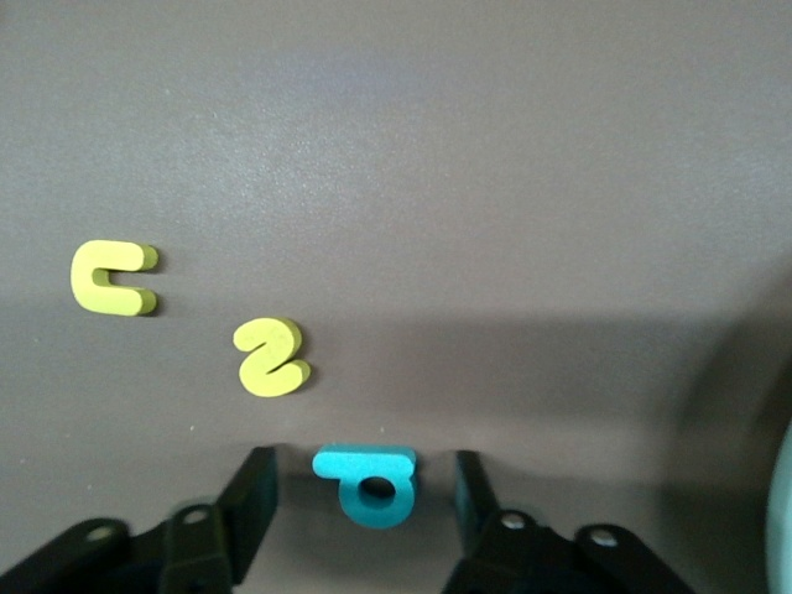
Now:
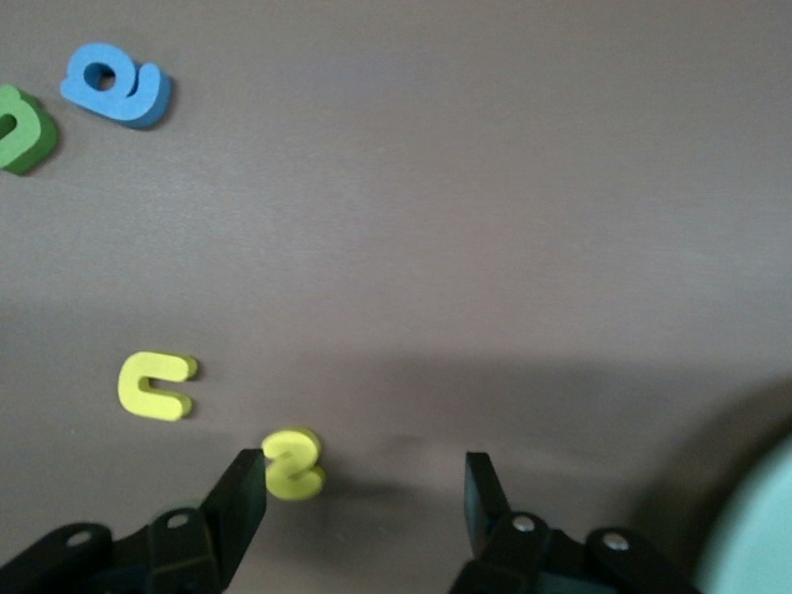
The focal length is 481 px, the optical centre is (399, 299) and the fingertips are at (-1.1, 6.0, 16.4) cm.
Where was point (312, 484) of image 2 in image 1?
[294, 379]
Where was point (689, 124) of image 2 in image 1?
out of view
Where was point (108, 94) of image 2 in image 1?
out of view
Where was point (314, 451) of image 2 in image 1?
[295, 341]
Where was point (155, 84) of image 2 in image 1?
out of view
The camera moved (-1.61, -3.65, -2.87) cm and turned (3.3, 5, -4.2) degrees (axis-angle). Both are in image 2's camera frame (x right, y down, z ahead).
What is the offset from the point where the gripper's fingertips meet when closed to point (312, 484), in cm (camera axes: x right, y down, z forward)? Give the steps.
Same point in image 1: (294, 379)
Lens distortion: small
Corrected for the turn = (294, 379) rotated by (-3.3, -5, 4.2) degrees = (241, 400)
Parallax in y = 400 - 484 = -84 px
Pixels from centre = 400 - 299 = 101 px
Depth = (focal length * move down - pixels from centre * move ahead) / parallax = (481 * (-3.65) - 101 * (-2.87)) / (-84) = (-1755.65 - (-289.87)) / (-84) = -1465.78 / (-84) = 17.4 cm
Right of the camera = (x - centre x) * depth / focal length = (312 - 399) * 17.4 / 481 = -3.1 cm
Down from the camera = (y - centre y) * depth / focal length = (484 - 299) * 17.4 / 481 = 6.7 cm
Offset = (right, down, depth) - fingertips = (-3.1, 6.7, 17.4) - (-1.1, 6.0, 16.4) = (-2.0, 0.7, 1.0) cm
Between the fingers? maybe
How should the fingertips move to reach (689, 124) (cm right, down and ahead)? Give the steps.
Same point in image 1: out of view, so can't triangulate
Estimated depth ≈ 17.8 cm
Right of the camera ≈ 10.9 cm
Down from the camera ≈ -6.6 cm
Offset = (right, down, depth) - fingertips = (10.9, -6.6, 17.8) - (-1.1, 6.0, 16.4) = (12.0, -12.6, 1.4) cm
Between the fingers? no
